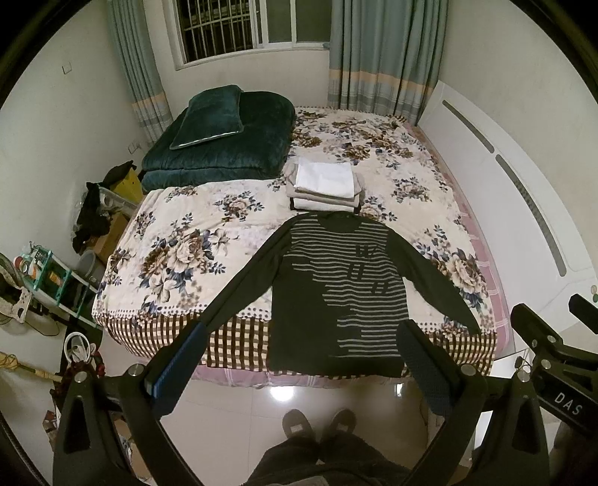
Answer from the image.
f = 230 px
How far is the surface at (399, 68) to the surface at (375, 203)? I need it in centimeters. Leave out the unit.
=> 127
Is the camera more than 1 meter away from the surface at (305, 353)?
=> No
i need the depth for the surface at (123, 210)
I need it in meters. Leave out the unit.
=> 1.39
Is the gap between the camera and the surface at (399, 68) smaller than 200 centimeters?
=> Yes
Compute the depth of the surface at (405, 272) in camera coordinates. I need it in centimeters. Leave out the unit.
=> 76
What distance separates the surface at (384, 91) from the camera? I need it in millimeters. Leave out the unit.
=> 1403
